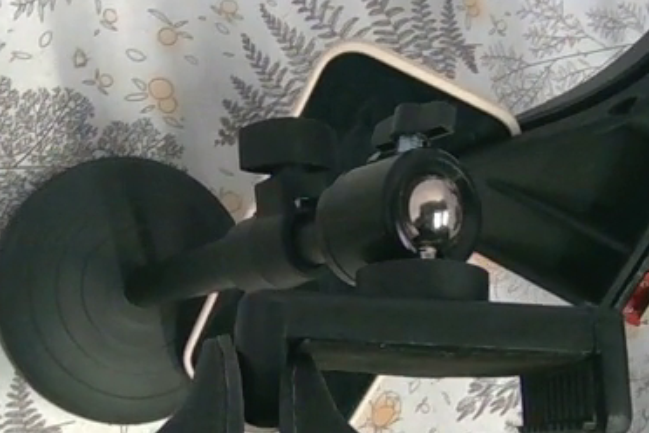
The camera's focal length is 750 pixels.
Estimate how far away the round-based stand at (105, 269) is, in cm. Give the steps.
Physical span ≈ 10.9 cm
Edges: (68, 411), (134, 160)
Apparent span = sqrt((134 - 68)^2 + (411 - 160)^2) = 260 px
Distance from the camera = focal length * physical span / apparent span = 750 * 10.9 / 260 = 31.4 cm
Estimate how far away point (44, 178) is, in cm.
31.7
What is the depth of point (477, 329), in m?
0.14
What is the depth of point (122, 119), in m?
0.33
